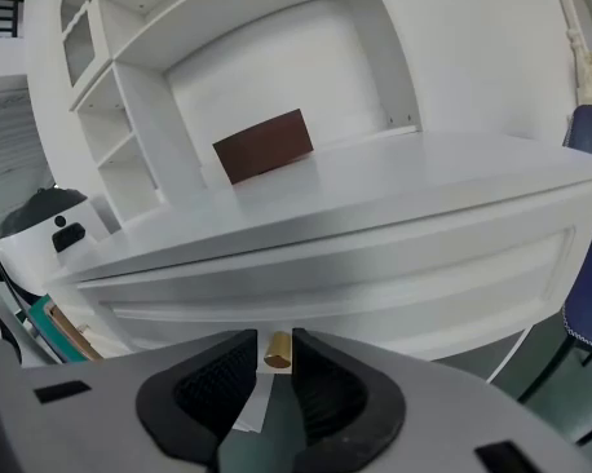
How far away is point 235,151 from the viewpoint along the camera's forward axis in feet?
1.20

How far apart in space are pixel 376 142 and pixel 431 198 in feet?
1.02

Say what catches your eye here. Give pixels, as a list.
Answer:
- flush-fronted drawer [405,269]

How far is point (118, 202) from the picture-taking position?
0.53 metres

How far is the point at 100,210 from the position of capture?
2.673 feet

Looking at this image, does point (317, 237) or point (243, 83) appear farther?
point (243, 83)

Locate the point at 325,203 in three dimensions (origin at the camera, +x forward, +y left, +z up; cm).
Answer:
(10.6, -1.6, 1.8)

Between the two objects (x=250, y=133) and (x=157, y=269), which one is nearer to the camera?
(x=157, y=269)

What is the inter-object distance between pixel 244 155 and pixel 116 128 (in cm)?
68.4

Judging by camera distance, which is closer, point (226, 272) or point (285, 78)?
point (226, 272)

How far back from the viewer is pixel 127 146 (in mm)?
453

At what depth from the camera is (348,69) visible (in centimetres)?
48.8

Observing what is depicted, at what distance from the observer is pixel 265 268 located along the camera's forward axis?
0.11 metres

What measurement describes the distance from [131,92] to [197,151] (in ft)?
1.03

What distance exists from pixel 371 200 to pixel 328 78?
635 mm

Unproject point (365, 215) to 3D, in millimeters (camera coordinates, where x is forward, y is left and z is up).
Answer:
(96, -35, 11)

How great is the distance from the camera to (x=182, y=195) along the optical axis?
1.818 ft

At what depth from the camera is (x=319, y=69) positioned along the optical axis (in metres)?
0.50
